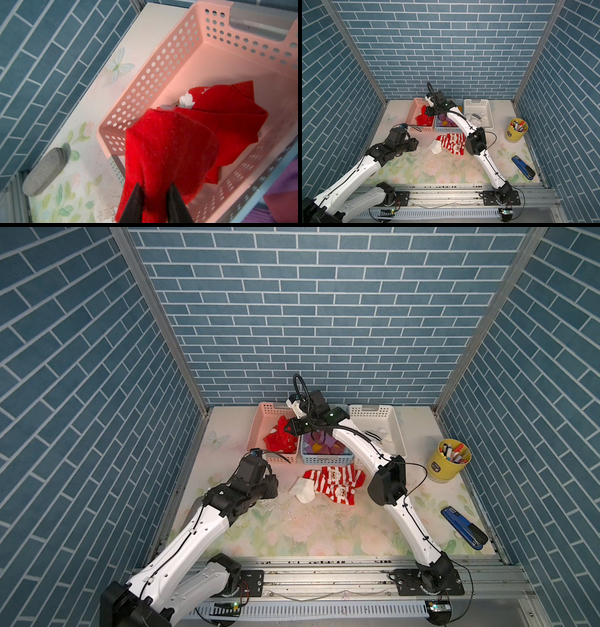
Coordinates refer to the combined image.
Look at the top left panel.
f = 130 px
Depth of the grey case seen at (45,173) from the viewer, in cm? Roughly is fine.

About 36 cm.

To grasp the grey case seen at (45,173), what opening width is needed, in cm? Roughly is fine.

About 6 cm.

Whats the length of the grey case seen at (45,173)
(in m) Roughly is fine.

About 0.16 m.

